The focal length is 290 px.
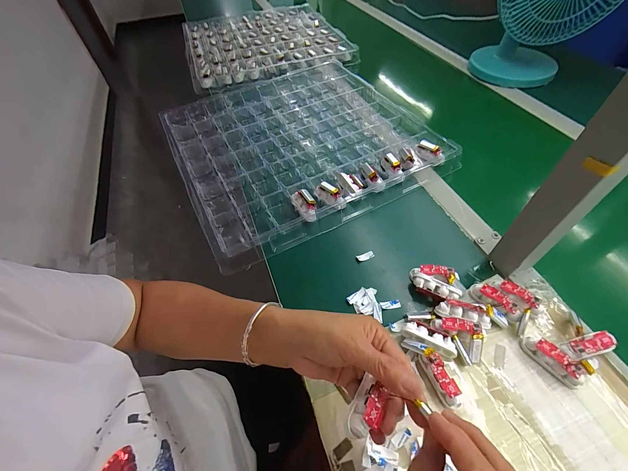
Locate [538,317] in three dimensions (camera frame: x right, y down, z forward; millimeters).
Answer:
(278, 101, 354)

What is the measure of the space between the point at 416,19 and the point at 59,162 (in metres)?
1.745

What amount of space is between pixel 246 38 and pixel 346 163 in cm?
71.2

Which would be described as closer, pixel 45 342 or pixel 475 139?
pixel 45 342

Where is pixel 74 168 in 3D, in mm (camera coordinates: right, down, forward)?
(-1248, -351, 1497)

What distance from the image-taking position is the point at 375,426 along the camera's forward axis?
0.212 m

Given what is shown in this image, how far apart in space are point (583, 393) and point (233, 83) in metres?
0.896

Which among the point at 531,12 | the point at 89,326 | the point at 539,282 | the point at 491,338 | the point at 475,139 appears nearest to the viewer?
the point at 89,326

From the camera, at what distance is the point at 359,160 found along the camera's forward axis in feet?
1.736

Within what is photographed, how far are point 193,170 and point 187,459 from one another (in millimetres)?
460

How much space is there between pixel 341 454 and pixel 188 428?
0.189 meters

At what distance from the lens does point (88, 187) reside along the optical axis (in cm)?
151.6

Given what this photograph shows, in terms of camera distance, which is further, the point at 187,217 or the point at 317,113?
the point at 187,217

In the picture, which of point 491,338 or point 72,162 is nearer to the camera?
point 491,338

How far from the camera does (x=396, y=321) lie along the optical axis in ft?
1.198

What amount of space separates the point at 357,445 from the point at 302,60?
855mm

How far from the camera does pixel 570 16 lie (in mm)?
587

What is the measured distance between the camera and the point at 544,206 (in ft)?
1.034

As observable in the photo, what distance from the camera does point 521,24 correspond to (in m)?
0.620

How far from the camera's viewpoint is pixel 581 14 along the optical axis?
583 millimetres

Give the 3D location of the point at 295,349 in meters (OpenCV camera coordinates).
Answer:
(-0.017, 0.100, 0.252)

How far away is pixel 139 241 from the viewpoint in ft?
5.062

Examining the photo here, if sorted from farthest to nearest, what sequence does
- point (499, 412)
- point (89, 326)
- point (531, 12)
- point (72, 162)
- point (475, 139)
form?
1. point (72, 162)
2. point (475, 139)
3. point (531, 12)
4. point (499, 412)
5. point (89, 326)
